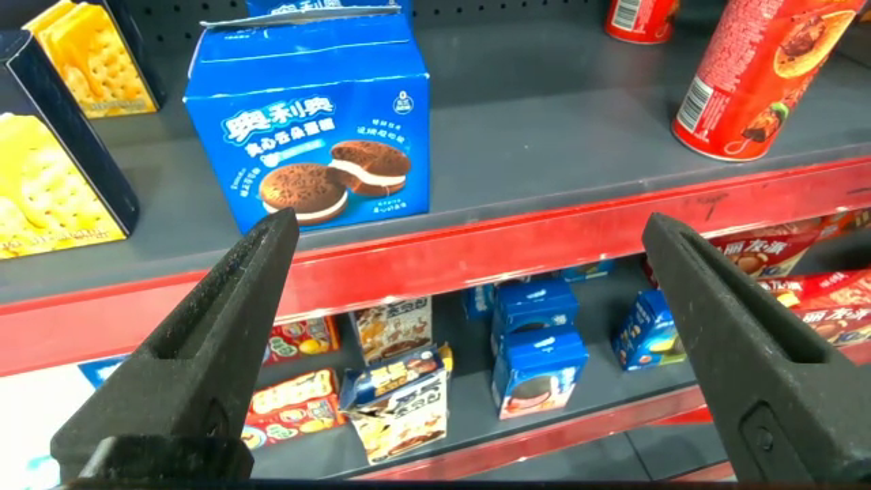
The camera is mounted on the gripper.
The cookie box seen at (542, 355) is approximately 0.120 meters in width.
distance from the can seen at (776, 38) to the cookie box seen at (542, 355) is roughly 0.370 meters
In this photo, of the blue box seen at (309, 115) and the can seen at (776, 38), the one closer to the camera is the blue box.
From where the picture was taken, the cookie box seen at (542, 355) is about 0.522 meters away.
